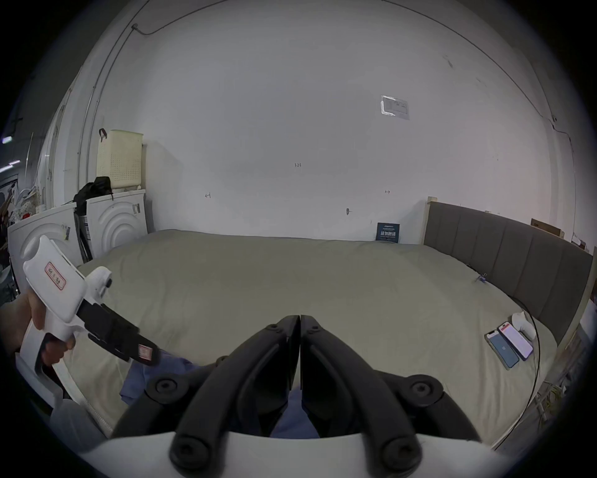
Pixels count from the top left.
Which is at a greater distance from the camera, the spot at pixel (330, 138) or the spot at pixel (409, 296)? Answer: spot at pixel (330, 138)
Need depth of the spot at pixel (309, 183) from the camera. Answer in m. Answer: 1.093
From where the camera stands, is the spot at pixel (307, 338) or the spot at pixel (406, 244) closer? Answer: spot at pixel (307, 338)
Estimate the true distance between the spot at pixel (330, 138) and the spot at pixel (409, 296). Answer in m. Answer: 0.992
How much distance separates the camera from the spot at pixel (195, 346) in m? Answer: 0.281
